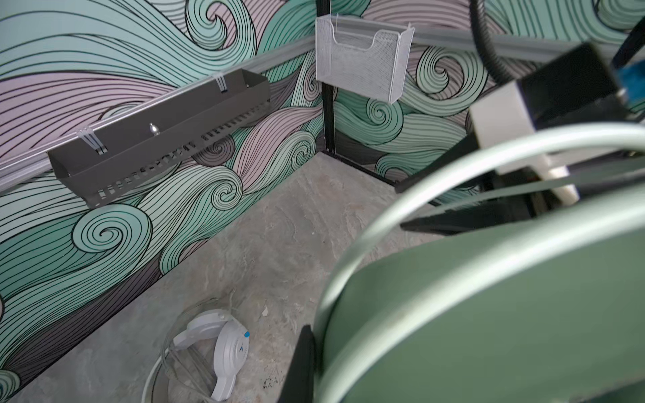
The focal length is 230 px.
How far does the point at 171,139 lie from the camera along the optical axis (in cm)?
40.9

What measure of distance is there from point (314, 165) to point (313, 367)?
875 millimetres

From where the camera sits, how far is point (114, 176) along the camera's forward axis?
37.2 centimetres

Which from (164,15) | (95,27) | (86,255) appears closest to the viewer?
(95,27)

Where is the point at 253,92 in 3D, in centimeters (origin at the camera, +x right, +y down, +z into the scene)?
(-13.9, -23.2, 48.9)

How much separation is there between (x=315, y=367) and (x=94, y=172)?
0.454m

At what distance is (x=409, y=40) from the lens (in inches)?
21.56

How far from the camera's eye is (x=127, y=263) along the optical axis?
602 millimetres

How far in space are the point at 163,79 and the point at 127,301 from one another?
565 mm

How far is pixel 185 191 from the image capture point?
0.641 metres

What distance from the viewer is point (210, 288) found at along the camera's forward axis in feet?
2.060

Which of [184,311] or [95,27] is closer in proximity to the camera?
[95,27]

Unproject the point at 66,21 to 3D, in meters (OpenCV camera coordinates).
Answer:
(-0.408, -0.282, 0.367)

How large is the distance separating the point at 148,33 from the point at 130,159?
0.253 meters

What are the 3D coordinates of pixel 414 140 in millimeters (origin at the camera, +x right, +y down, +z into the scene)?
(315, -202, 736)

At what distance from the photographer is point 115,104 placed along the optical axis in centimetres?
45.2

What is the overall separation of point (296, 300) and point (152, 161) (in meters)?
0.423

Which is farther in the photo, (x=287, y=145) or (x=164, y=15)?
(x=287, y=145)

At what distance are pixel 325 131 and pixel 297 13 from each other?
395 mm

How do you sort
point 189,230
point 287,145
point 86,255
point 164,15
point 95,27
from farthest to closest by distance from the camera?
point 287,145
point 189,230
point 86,255
point 164,15
point 95,27

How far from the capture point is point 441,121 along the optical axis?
647 mm

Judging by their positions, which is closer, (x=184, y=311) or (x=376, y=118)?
(x=184, y=311)

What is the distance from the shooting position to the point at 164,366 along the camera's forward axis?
0.515 meters
